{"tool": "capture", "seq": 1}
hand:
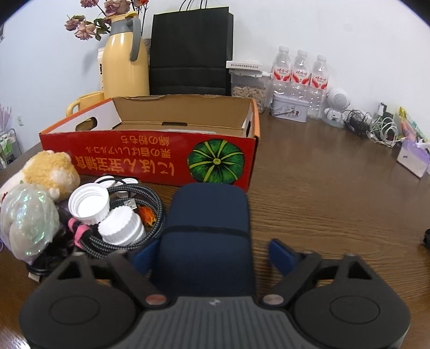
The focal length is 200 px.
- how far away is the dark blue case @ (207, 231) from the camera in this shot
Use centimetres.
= 14.8
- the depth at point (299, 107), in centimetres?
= 49.6
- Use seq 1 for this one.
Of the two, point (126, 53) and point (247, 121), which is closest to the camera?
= point (247, 121)
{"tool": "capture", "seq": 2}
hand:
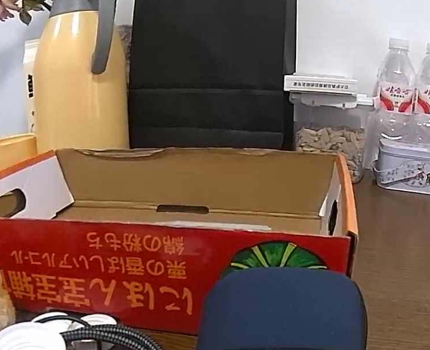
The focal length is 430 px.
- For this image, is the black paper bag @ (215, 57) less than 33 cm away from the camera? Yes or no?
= No
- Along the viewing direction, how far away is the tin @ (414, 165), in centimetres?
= 55.0
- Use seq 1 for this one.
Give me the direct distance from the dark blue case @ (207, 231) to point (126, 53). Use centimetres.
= 51.7
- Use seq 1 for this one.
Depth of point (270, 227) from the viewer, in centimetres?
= 19.2
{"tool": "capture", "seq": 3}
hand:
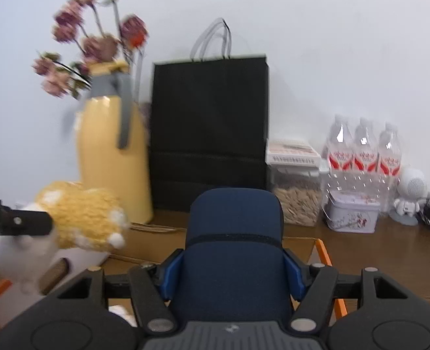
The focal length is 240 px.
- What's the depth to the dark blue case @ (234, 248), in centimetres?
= 11.3
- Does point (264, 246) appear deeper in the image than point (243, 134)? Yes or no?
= No
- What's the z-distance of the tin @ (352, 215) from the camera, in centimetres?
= 41.5
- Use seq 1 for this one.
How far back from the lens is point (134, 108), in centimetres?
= 40.2
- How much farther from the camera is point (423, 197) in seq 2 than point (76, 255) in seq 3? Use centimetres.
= 25.0
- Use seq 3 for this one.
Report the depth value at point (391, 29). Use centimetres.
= 39.7
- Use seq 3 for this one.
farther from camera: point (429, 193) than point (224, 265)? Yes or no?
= Yes
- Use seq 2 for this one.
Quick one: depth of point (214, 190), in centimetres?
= 45.3
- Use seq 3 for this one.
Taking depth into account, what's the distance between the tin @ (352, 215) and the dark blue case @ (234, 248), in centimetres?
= 39.8
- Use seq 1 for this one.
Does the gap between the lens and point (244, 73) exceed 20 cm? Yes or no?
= Yes
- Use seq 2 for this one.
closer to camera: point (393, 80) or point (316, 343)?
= point (316, 343)
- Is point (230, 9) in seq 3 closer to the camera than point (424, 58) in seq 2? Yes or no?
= Yes
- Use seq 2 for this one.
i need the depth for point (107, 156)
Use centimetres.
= 47.4
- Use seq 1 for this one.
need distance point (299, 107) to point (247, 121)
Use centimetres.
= 27.5
